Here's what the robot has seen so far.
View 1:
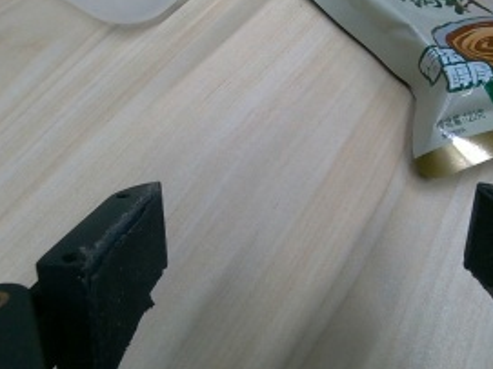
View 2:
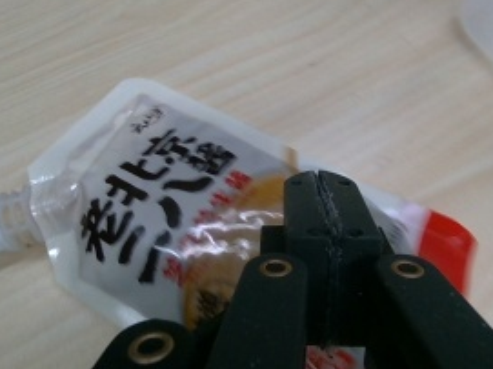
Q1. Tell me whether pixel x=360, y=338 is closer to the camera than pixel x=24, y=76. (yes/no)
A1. yes

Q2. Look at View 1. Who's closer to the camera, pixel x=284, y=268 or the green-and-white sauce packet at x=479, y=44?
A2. pixel x=284, y=268

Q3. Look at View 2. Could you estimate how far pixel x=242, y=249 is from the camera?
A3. approx. 0.119m

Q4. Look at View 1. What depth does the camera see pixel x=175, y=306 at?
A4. approx. 0.127m

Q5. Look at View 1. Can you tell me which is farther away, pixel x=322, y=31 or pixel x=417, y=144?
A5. pixel x=322, y=31

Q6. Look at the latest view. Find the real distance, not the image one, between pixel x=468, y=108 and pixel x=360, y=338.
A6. approx. 0.138m

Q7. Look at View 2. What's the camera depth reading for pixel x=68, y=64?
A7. approx. 0.195m

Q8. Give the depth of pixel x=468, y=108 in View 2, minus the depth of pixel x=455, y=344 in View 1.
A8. 0.050m

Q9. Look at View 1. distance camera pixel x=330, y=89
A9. approx. 0.166m

